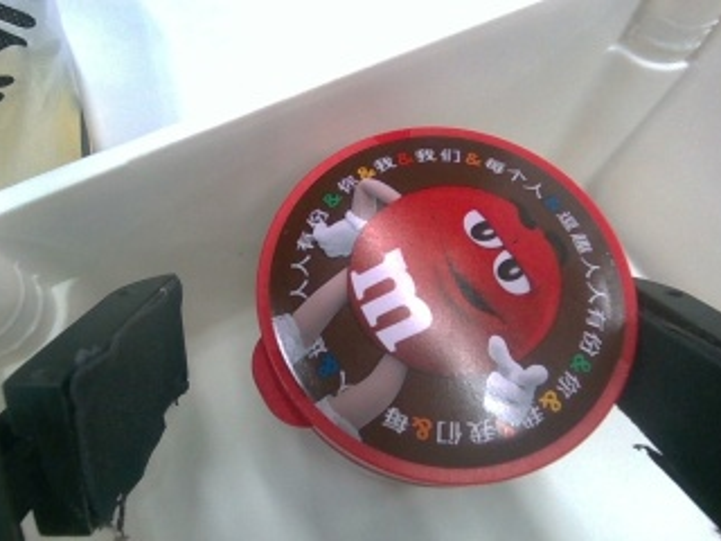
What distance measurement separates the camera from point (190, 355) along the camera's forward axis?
0.486ft

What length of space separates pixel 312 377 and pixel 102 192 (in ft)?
0.167

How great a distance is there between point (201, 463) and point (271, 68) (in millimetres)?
152

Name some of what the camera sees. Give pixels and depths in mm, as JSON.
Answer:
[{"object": "round red tin", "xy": [447, 305], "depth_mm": 79}, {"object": "white plastic box", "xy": [152, 158], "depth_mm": 87}]

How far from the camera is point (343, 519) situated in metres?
0.134

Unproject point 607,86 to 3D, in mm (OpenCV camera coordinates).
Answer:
(70, -52, 141)

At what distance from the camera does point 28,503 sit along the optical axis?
5.9 centimetres

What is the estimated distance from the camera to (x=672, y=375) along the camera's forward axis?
0.238ft

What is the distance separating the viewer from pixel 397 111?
11.1cm

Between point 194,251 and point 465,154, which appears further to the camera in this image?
point 194,251

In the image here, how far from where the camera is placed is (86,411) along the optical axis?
0.062m

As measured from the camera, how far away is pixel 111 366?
0.067 meters

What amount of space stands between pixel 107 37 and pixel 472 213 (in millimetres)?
193

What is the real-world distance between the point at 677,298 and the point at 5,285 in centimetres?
11.2

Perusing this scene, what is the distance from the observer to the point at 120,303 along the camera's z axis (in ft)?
0.262

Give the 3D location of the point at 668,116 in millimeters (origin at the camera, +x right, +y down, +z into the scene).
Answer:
(89, -45, 143)

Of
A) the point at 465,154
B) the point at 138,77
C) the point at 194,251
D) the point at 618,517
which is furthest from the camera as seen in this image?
the point at 138,77
